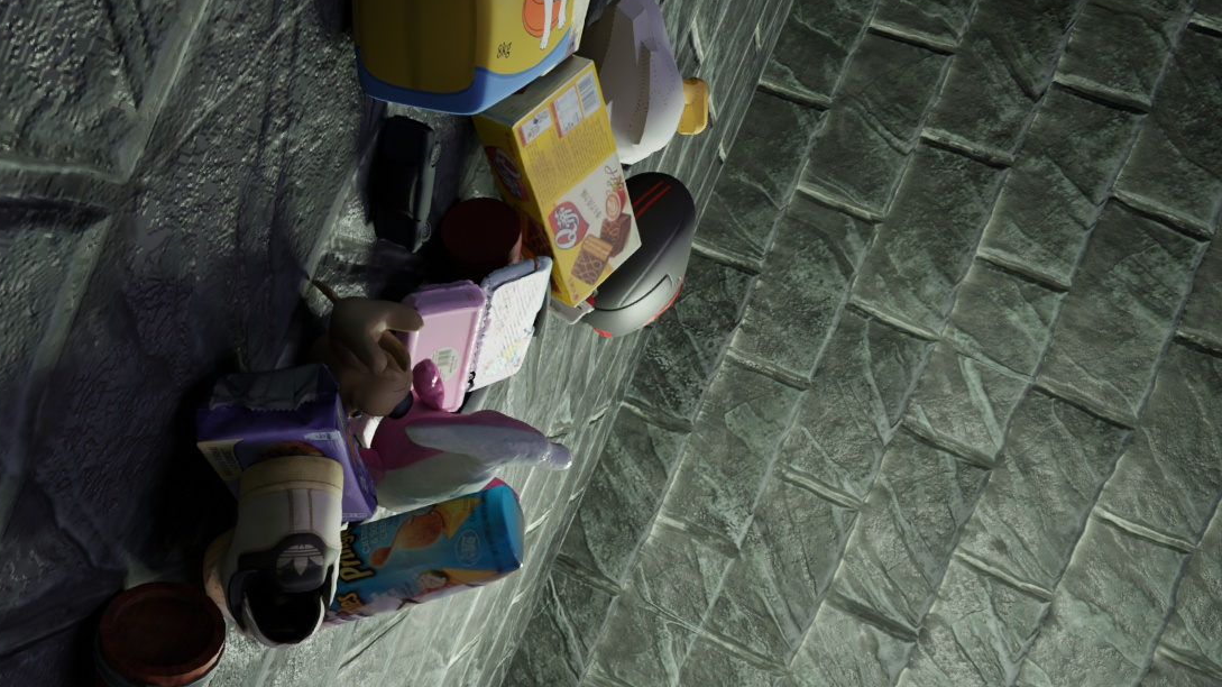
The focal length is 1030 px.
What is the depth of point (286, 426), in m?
0.710
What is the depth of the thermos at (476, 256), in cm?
103.7
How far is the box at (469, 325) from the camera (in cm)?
98.4
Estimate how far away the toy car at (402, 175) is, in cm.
78.9
